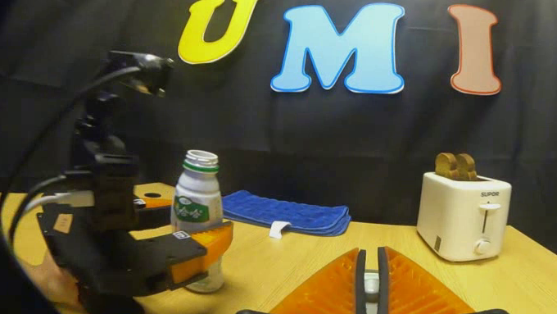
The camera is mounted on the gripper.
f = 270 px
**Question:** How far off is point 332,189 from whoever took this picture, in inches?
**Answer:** Point 332,189 sits about 26.2 in away.

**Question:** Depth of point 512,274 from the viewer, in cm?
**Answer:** About 24.8 cm.

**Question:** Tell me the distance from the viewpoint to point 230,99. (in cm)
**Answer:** 74.2 cm from the camera.

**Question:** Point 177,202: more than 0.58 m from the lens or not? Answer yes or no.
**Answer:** No

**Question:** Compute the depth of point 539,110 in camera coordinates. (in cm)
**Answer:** 42.4 cm or so.

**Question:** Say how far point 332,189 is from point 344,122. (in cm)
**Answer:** The distance is about 19.9 cm.

